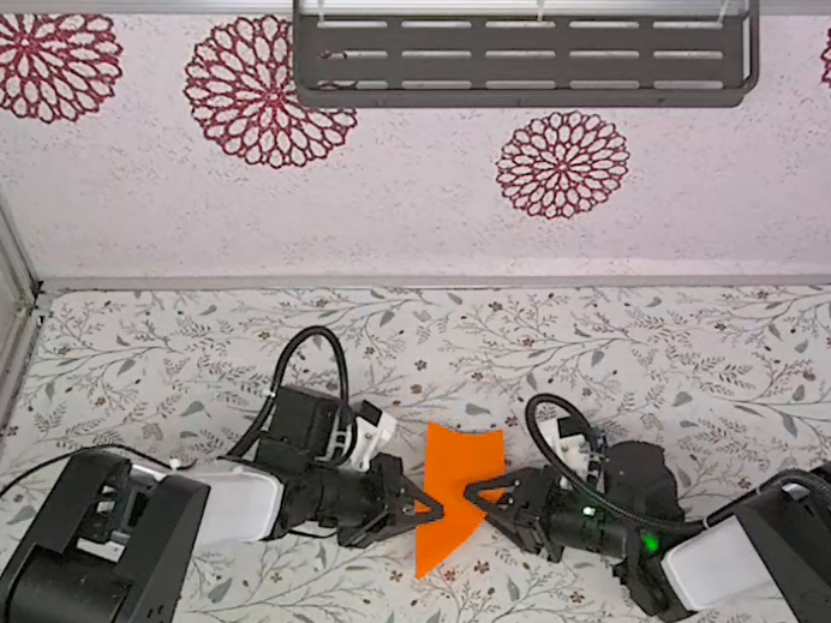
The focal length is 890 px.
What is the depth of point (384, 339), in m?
1.182
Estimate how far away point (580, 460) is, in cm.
94.0
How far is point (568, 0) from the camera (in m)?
0.949
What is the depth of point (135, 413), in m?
1.097
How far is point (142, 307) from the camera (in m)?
1.215
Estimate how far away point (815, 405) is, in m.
1.115
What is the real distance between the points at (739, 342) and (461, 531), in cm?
49.2
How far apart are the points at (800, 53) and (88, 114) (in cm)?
84.1
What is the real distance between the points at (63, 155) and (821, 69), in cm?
92.2
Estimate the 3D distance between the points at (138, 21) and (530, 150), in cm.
48.9
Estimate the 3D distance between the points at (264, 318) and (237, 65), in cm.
33.3
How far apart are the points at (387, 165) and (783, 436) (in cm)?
59.2
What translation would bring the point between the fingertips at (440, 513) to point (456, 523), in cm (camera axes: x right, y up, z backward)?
1.8, -1.0, 1.1
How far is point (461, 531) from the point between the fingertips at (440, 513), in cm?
3.1
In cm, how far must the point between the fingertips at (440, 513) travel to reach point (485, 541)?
6.1
